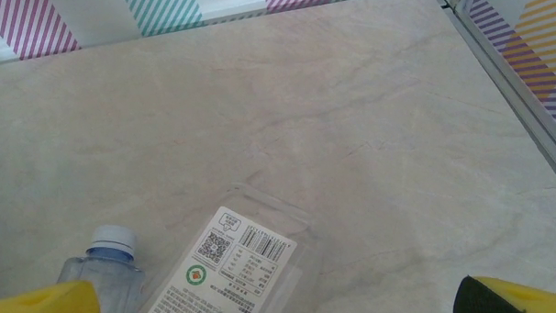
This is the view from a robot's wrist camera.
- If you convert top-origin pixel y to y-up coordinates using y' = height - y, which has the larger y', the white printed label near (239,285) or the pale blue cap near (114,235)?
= the pale blue cap
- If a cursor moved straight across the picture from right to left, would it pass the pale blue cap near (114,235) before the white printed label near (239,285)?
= no
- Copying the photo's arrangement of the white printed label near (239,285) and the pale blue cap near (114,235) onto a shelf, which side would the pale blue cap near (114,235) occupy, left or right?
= left
